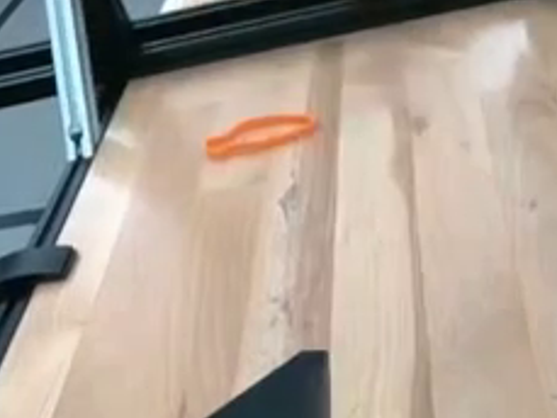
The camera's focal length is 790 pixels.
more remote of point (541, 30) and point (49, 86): point (49, 86)
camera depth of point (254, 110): 58.1 centimeters
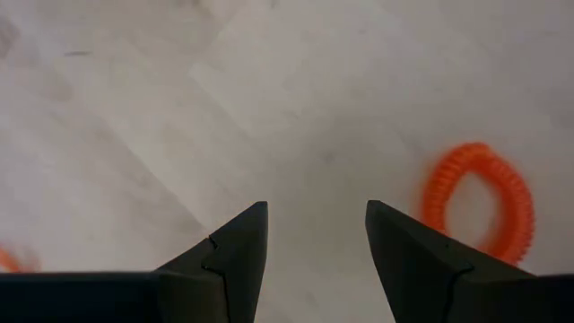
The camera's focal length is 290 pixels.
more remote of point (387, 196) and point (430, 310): point (387, 196)
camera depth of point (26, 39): 15.2 centimeters
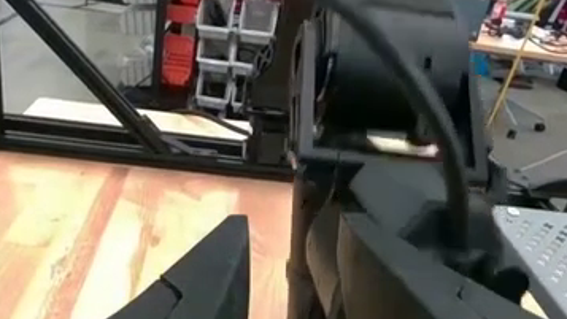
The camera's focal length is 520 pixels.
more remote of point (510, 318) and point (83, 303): point (83, 303)
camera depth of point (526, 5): 277.9 centimeters
